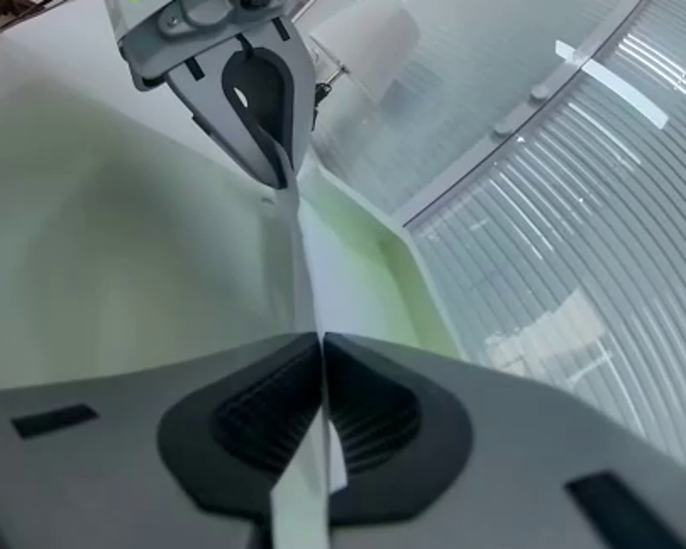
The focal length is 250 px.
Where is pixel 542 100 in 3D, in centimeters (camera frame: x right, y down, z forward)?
(33.5, -25.6, 29.6)

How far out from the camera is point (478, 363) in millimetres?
391

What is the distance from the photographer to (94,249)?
10.8 cm

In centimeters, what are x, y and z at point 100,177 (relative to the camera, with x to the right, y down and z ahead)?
(-16.2, -5.6, 11.9)

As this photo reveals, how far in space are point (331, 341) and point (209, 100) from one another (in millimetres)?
138

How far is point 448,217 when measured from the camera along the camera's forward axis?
0.433 meters

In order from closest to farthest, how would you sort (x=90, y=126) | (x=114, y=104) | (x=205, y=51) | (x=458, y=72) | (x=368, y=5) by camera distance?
1. (x=205, y=51)
2. (x=90, y=126)
3. (x=114, y=104)
4. (x=368, y=5)
5. (x=458, y=72)

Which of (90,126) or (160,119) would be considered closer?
(90,126)

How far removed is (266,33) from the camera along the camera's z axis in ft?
0.332

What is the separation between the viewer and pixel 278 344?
0.339 feet

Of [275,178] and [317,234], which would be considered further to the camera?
[317,234]

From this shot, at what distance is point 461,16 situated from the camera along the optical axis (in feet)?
1.217

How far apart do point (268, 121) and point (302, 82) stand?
3.6 centimetres

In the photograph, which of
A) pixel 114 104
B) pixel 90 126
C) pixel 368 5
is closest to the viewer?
pixel 90 126

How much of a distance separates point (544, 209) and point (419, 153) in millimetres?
246

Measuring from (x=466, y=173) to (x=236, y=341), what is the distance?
414mm

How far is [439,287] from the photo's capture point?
1.442 feet

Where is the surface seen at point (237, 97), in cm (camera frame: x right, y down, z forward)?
(-6.1, -10.1, 11.7)

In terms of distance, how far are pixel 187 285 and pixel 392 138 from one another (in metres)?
0.492

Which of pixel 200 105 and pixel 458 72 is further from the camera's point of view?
pixel 458 72

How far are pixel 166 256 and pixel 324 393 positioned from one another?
127mm

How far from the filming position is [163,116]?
182 millimetres

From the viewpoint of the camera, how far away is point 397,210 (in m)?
0.450
